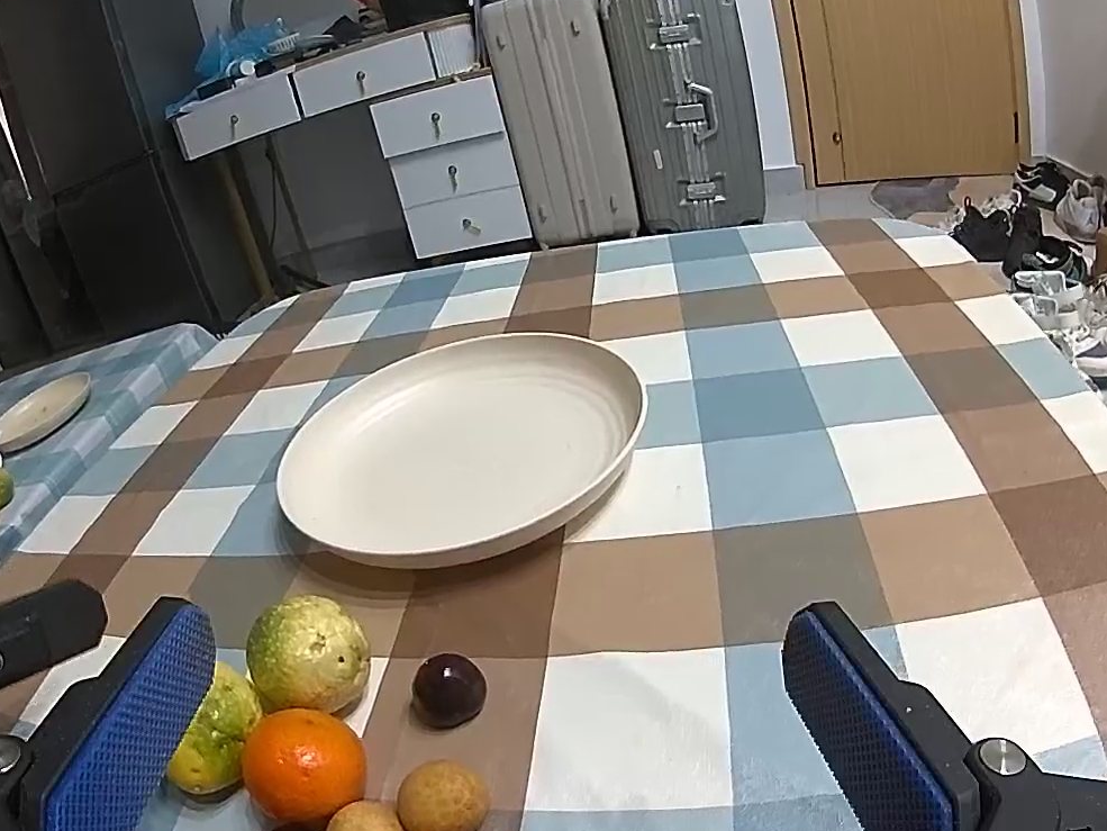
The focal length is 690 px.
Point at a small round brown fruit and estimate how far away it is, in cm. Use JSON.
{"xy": [444, 800], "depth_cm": 18.4}
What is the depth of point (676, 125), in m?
1.621
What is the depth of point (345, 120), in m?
2.210
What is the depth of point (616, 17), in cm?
152.1
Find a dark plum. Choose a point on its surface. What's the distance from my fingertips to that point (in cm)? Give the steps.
Where the fingertips would meet: at (503, 609), depth ≈ 12.9 cm
Dark plum: at (444, 688), depth ≈ 22.7 cm
Ahead = object depth - fingertip depth = 22.7 - 12.9 = 9.8 cm
Right of the fingertips ≈ -2.0 cm
Down from the fingertips ≈ 5.7 cm
Straight-line distance = sqrt(ahead^2 + right^2 + down^2) = sqrt(9.8^2 + (-2.0)^2 + 5.7^2) = 11.5 cm
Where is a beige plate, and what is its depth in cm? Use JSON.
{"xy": [51, 404], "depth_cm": 89.4}
